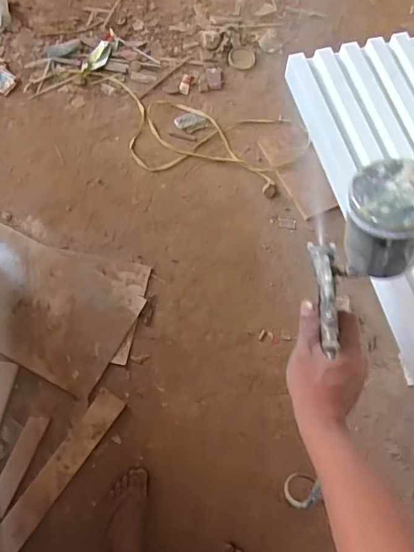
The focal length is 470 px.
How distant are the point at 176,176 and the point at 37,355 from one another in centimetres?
75.5

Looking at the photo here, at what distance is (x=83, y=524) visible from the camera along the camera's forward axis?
1.198 m

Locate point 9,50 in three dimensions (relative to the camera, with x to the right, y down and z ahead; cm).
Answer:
(-76.9, -87.8, 181.7)

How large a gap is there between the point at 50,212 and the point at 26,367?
528mm

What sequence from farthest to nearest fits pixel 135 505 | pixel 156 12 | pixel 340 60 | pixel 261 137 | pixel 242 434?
1. pixel 156 12
2. pixel 261 137
3. pixel 242 434
4. pixel 135 505
5. pixel 340 60

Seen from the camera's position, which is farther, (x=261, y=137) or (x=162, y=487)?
(x=261, y=137)

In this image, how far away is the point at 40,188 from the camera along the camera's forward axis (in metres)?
1.592

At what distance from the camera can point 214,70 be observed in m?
1.860

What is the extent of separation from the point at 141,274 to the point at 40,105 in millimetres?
798

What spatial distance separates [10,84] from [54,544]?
5.131 feet

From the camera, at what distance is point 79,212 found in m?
1.558

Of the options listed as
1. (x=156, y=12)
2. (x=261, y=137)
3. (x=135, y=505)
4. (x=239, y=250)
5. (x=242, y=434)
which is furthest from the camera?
(x=156, y=12)

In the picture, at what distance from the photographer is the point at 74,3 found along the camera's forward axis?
195.0cm

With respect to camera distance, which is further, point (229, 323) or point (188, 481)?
point (229, 323)

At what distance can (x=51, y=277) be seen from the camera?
145.2cm

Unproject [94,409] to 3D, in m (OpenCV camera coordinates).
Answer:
(-0.313, 0.374, 1.302)

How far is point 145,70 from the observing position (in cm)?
183.8

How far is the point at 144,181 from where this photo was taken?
5.333ft

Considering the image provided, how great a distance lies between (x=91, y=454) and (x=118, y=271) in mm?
544

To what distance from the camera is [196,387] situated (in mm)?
1336

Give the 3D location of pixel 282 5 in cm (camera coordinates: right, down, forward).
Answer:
(33.4, -118.8, 204.1)

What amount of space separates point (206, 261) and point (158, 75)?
32.85 inches

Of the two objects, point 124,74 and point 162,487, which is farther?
point 124,74
